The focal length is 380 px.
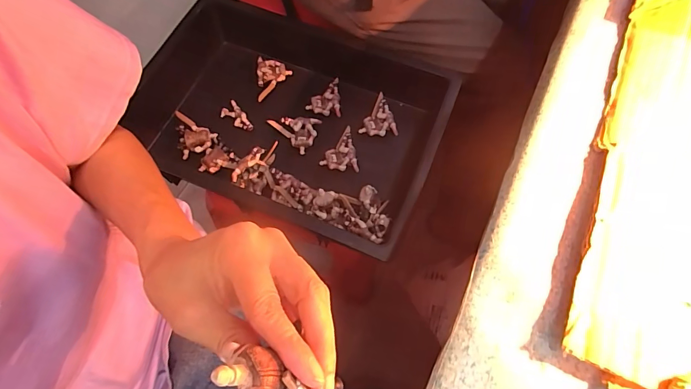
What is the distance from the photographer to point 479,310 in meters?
0.224

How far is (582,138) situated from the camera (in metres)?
0.267

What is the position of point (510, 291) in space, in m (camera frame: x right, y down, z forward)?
(0.100, 0.059, 0.227)

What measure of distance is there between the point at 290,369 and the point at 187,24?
63.6 centimetres

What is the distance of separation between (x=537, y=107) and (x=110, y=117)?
13.28 inches

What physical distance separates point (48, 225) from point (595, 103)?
1.283 ft

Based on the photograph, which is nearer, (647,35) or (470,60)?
(647,35)

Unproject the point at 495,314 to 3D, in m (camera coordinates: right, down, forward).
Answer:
(0.089, 0.071, 0.222)

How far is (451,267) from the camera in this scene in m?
0.909

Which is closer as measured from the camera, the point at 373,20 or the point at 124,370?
the point at 124,370

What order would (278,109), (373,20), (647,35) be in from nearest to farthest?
(647,35), (373,20), (278,109)

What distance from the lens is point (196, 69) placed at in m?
0.653

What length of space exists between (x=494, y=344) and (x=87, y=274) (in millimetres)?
295

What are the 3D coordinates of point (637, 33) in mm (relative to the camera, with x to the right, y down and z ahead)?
(228, -126, 293)

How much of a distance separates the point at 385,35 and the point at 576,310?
496 millimetres

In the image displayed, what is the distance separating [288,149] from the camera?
612 mm

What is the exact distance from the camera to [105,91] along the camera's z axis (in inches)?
11.29

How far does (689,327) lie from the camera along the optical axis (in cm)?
20.9

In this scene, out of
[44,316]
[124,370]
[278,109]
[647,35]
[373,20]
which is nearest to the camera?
[44,316]

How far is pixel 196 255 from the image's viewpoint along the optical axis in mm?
187

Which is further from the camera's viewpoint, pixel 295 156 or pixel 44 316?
pixel 295 156

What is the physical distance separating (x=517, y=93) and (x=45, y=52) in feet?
1.863

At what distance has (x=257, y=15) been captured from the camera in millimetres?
620
